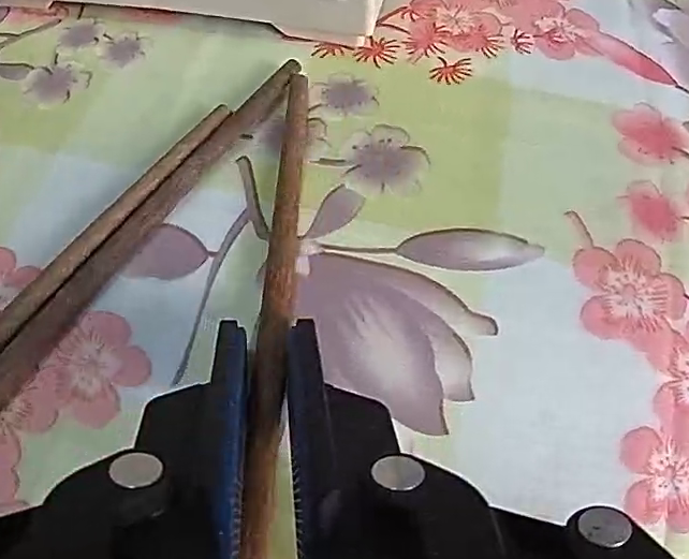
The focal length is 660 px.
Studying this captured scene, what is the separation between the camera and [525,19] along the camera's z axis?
0.195 metres

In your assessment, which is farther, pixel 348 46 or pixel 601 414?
pixel 348 46

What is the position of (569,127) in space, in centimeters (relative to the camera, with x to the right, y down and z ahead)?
(6.2, -4.0, 17.1)

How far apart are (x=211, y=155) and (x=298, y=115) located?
0.025m

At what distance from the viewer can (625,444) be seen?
0.419ft

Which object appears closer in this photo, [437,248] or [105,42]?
[437,248]

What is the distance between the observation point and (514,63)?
184 millimetres

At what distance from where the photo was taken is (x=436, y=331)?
0.462ft

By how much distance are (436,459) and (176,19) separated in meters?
0.151

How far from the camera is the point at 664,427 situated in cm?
12.9

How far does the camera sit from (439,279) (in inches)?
5.80

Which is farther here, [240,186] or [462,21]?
[462,21]

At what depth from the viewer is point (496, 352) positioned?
13.9cm

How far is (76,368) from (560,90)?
0.147 metres

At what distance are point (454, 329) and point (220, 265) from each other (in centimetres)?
5.4

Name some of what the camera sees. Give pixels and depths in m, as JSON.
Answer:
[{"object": "single chopstick", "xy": [287, 205], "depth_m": 0.152}]

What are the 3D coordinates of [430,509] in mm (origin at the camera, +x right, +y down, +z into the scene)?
(11, 28, 77)

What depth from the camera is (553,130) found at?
0.171 meters
